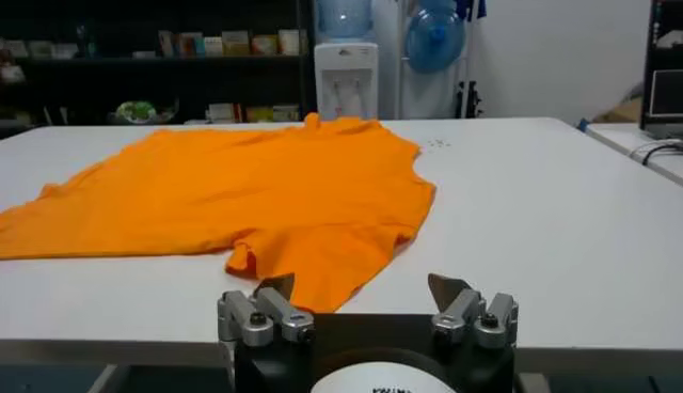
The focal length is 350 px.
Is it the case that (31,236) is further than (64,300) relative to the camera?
Yes

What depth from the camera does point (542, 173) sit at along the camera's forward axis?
1.690ft

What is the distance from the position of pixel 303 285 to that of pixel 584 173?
446 mm

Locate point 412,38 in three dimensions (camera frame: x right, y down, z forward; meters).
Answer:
(0.292, -0.702, 1.532)

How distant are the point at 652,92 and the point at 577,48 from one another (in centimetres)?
151.6

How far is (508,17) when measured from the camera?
5.932 ft

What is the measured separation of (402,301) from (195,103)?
2.16 meters

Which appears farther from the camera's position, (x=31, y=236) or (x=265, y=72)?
(x=265, y=72)

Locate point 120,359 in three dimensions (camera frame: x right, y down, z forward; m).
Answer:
(-0.179, 0.126, 0.278)

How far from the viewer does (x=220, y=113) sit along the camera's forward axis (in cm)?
201.6

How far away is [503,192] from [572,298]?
197 millimetres

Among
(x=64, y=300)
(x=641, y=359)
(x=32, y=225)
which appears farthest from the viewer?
(x=32, y=225)

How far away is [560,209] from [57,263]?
1.848ft

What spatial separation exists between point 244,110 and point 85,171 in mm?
1591

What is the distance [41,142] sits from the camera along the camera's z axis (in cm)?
73.3

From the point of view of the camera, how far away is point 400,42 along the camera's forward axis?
164.7 cm

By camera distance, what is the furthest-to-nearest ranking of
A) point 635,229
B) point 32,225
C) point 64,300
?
1. point 32,225
2. point 635,229
3. point 64,300

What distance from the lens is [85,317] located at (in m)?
0.29

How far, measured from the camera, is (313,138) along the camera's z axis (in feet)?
2.26

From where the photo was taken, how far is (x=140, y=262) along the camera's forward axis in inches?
14.10

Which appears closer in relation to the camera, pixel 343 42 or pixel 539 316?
pixel 539 316

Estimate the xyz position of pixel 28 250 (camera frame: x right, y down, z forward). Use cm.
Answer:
(-34.2, 5.4, 37.8)

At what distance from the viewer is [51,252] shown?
1.224ft
